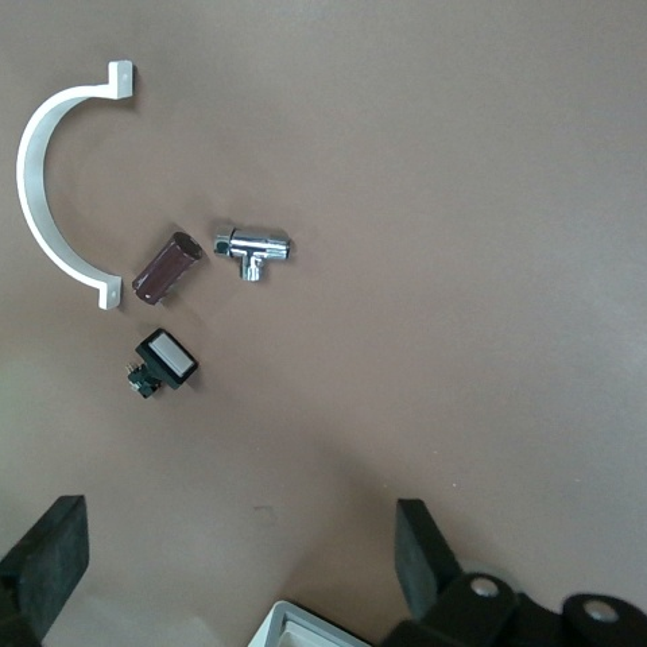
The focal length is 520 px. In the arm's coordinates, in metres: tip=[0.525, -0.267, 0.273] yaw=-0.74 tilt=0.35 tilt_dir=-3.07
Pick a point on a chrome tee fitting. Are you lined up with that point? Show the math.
Chrome tee fitting: pixel (252, 250)
Where the gripper would land: (344, 294)
Error right in the picture: about -0.071 m
Error up in the picture: about 0.037 m
Picture right, in the arm's axes = (cos(yaw), sin(yaw)) = (cos(-0.74), sin(-0.74)) = (0.738, -0.674)
Picture up, in the arm's axes = (-sin(yaw), cos(yaw)) = (0.674, 0.738)
Move = error right * picture right + error up * picture up = -0.071 * (0.738, -0.674) + 0.037 * (0.674, 0.738) = (-0.027, 0.075) m
Target = tip + move = (0.525, -0.267) + (-0.027, 0.075) = (0.498, -0.192) m
Length of the move = sqrt((-0.027)^2 + 0.075^2) = 0.080 m
Lined up (within 0.02 m)? 0.080 >= 0.02, so no
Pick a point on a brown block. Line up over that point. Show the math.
Brown block: pixel (169, 267)
Where the gripper would land: (344, 294)
Error right in the picture: about -0.141 m
Error up in the picture: about 0.021 m
Picture right, in the arm's axes = (cos(yaw), sin(yaw)) = (cos(-0.74), sin(-0.74)) = (0.738, -0.674)
Picture up, in the arm's axes = (-sin(yaw), cos(yaw)) = (0.674, 0.738)
Move = error right * picture right + error up * picture up = -0.141 * (0.738, -0.674) + 0.021 * (0.674, 0.738) = (-0.090, 0.111) m
Target = tip + move = (0.525, -0.267) + (-0.090, 0.111) = (0.435, -0.156) m
Length of the move = sqrt((-0.090)^2 + 0.111^2) = 0.143 m
Lined up before moving (within 0.02 m)? 0.143 >= 0.02, so no
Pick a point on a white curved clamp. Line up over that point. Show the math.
White curved clamp: pixel (41, 175)
Where the gripper would land: (344, 294)
Error right in the picture: about -0.265 m
Error up in the picture: about 0.093 m
Picture right, in the arm's axes = (cos(yaw), sin(yaw)) = (cos(-0.74), sin(-0.74)) = (0.738, -0.674)
Picture up, in the arm's axes = (-sin(yaw), cos(yaw)) = (0.674, 0.738)
Move = error right * picture right + error up * picture up = -0.265 * (0.738, -0.674) + 0.093 * (0.674, 0.738) = (-0.133, 0.247) m
Target = tip + move = (0.525, -0.267) + (-0.133, 0.247) = (0.392, -0.020) m
Length of the move = sqrt((-0.133)^2 + 0.247^2) = 0.281 m
Lined up before moving (within 0.02 m)? 0.281 >= 0.02, so no
